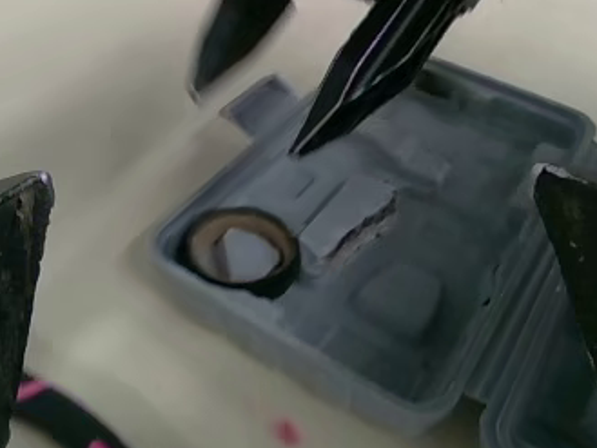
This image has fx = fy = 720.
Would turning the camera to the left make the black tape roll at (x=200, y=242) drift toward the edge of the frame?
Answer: no
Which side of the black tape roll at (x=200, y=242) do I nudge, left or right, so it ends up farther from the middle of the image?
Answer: right
